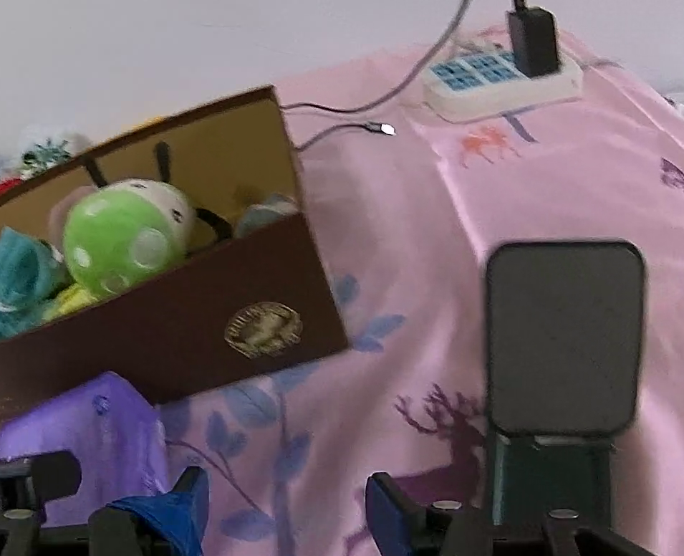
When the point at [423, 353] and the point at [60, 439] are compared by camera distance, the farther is the point at [423, 353].
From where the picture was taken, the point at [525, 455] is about 25.8 cm away.
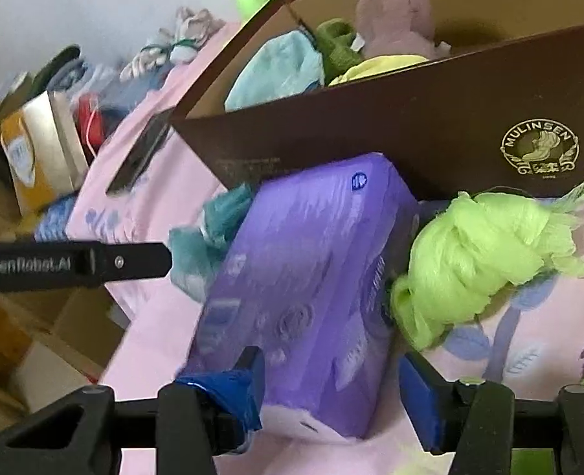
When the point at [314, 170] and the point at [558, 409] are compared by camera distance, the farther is the point at [314, 170].
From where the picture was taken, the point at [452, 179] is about 27.8 cm away.
